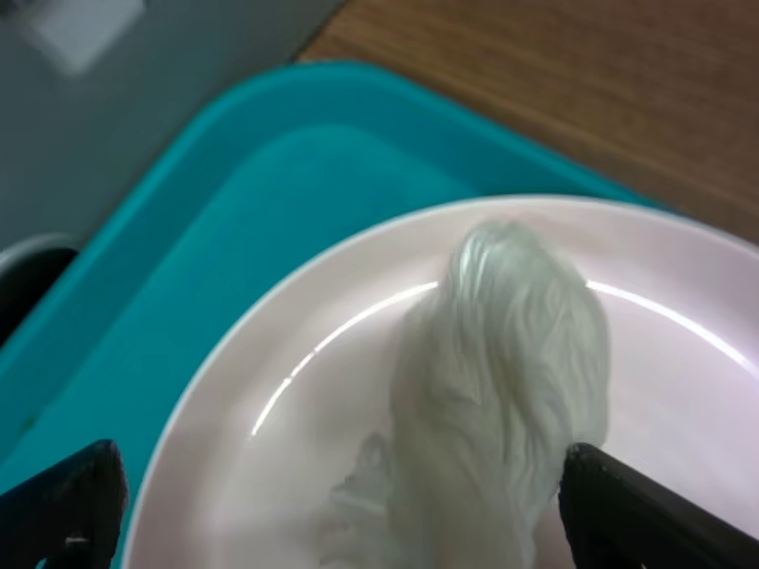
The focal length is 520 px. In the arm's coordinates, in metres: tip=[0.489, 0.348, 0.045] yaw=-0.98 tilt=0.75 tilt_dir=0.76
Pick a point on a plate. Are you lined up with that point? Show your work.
Plate: at (729, 324)
Where the gripper would land if lowered straight down: (365, 463)
Error right in the picture ≈ 0.091 m
Error up in the picture ≈ 0.033 m
Picture right, in the arm's axes = (cos(yaw), sin(yaw)) = (cos(-0.98), sin(-0.98)) = (0.557, -0.830)
Picture up, in the arm's axes = (-sin(yaw), cos(yaw)) = (0.830, 0.557)
Move = error right * picture right + error up * picture up = 0.091 * (0.557, -0.830) + 0.033 * (0.830, 0.557) = (0.078, -0.057) m
New position = tip + move = (0.489, 0.348) + (0.078, -0.057) = (0.567, 0.291) m
Distance to move = sqrt(0.078^2 + (-0.057)^2) = 0.097 m
Lined up (within 0.02 m)? 0.097 >= 0.02, so no
